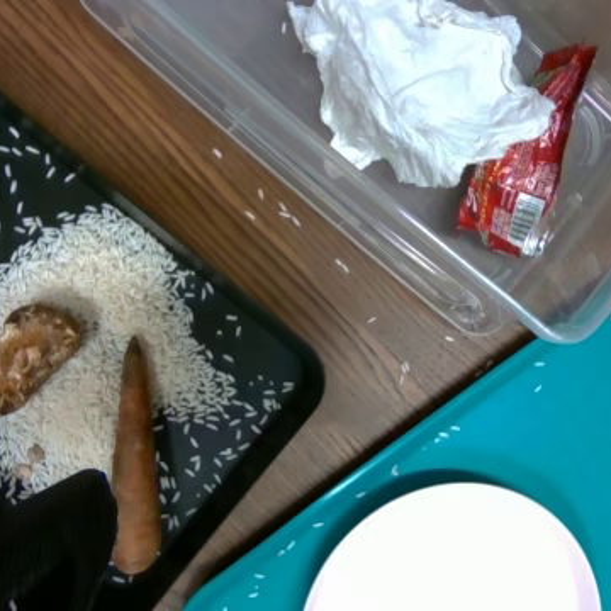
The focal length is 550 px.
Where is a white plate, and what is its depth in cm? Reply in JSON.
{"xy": [464, 549], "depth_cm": 34.0}
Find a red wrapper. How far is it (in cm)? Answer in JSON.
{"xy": [508, 201], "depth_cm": 33.4}
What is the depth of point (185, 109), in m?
0.321
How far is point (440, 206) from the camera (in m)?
0.343
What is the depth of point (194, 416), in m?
0.317
